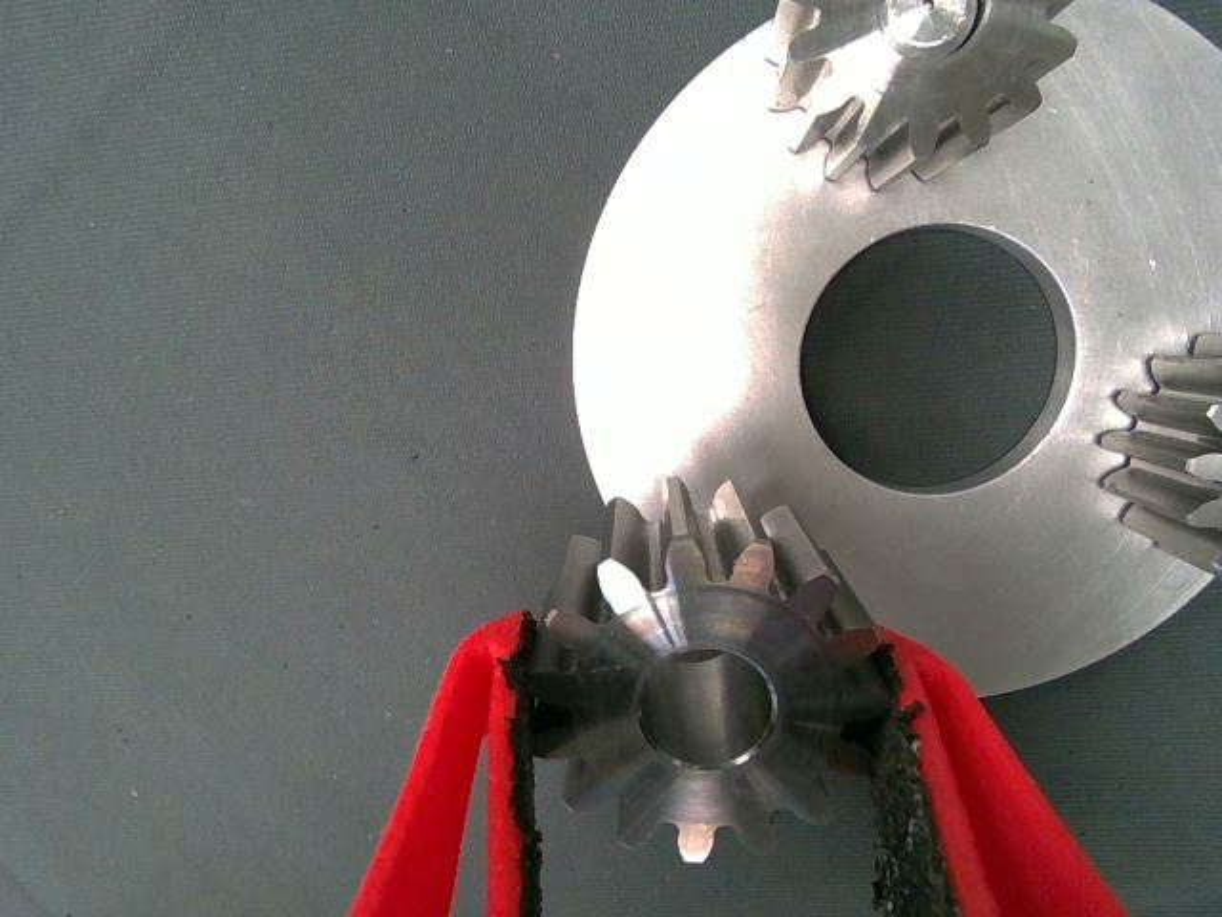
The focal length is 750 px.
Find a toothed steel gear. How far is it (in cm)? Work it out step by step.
Pixel: (701, 677)
Endpoints: (546, 620), (849, 721)
Apparent size = √((849 - 546)² + (721 - 620)²) = 319 px
True size ≈ 3.5 cm
Distance from the camera = focal length · true size / apparent size = 750 · 3.5 / 319 = 8.2 cm
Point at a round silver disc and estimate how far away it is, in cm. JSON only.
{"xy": [1007, 568], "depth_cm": 14.1}
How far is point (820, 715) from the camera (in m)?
0.082
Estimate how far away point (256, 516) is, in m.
0.161
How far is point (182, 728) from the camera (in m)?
0.173
